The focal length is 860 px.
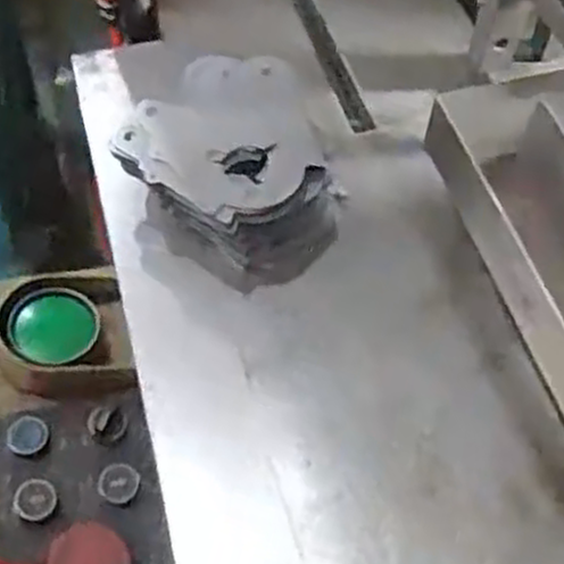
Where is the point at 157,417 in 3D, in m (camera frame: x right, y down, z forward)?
(-0.085, 0.093, 0.594)

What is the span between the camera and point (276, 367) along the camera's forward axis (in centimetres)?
61.6

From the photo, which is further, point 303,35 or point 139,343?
point 303,35

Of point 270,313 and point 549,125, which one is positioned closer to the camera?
point 549,125

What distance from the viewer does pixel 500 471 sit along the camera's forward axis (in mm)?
581

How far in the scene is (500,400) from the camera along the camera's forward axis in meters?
0.61

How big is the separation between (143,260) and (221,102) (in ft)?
0.45

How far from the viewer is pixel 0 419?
652 mm

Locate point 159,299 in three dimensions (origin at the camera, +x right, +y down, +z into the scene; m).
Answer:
(-0.090, 0.013, 0.633)

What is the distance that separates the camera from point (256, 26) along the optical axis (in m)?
0.79

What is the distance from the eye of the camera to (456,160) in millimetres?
556

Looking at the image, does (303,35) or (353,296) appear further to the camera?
(303,35)

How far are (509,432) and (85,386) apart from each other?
1.047ft

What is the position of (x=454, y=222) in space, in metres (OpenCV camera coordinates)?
(0.135, -0.047, 0.678)

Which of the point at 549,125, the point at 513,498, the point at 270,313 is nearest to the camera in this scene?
the point at 549,125

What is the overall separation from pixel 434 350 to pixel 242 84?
0.25 m

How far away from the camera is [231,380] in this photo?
0.61 meters

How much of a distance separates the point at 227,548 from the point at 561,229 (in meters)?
0.28

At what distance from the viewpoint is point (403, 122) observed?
0.74 meters

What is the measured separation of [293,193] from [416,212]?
12.3 centimetres

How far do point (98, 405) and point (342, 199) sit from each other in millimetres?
250

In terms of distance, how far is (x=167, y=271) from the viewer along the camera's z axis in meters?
0.65

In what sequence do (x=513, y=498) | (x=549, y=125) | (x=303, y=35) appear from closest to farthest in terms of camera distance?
(x=549, y=125) → (x=513, y=498) → (x=303, y=35)
